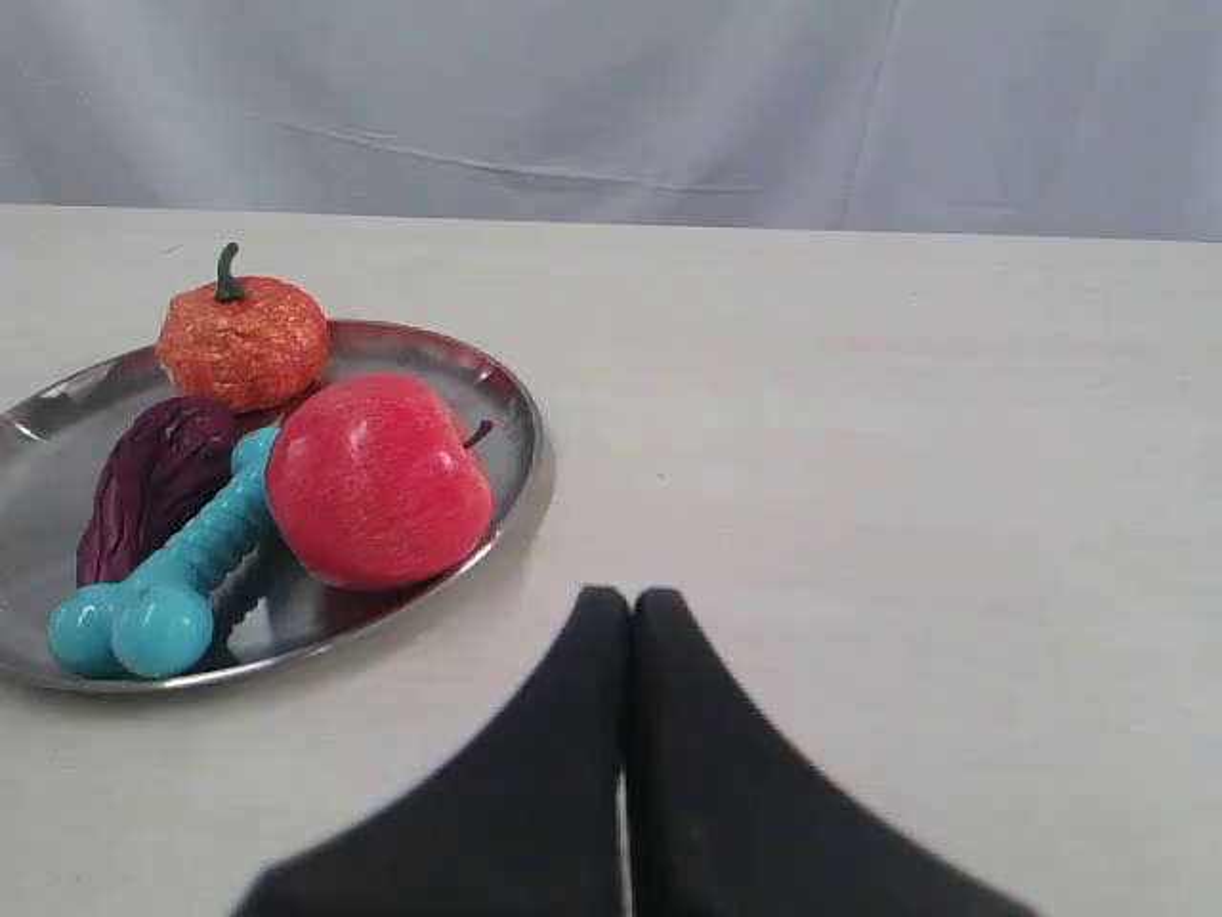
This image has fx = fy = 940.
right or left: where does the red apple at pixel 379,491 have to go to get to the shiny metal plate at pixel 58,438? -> left
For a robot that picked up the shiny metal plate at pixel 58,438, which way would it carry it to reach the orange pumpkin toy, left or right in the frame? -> right
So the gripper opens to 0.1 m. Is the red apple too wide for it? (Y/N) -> N
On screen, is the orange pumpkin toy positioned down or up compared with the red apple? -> up
